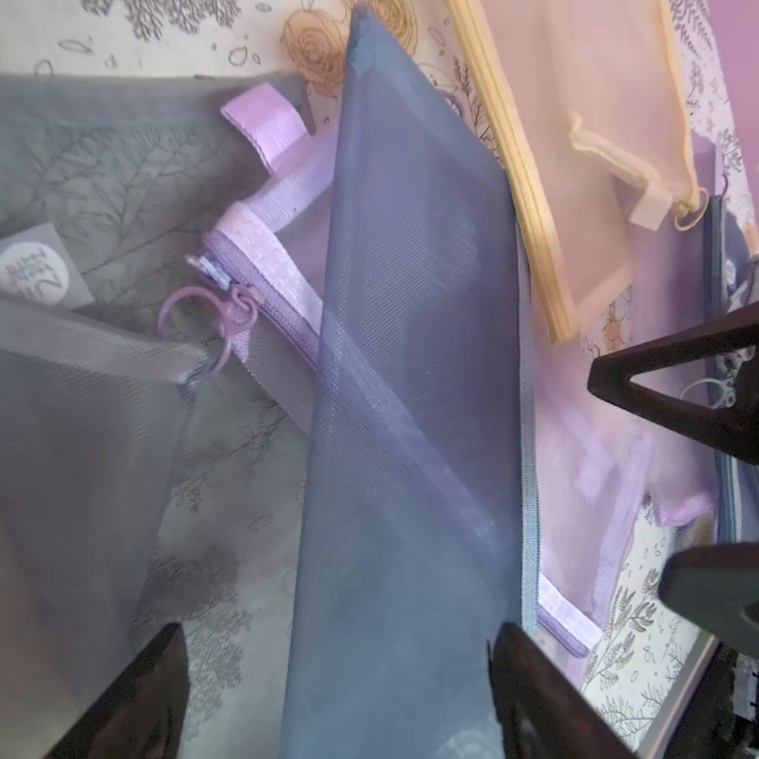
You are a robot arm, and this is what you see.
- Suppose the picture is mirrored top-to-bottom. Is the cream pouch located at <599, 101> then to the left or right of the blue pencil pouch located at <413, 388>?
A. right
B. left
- A
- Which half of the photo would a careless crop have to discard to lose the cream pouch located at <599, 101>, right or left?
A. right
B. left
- A
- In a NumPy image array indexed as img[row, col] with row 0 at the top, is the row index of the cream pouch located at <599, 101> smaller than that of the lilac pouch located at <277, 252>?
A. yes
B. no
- A
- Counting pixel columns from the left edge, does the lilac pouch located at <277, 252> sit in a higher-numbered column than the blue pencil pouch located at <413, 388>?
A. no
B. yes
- A
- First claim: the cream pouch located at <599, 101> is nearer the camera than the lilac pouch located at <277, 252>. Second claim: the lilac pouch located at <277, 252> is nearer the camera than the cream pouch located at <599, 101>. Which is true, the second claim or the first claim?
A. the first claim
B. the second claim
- B
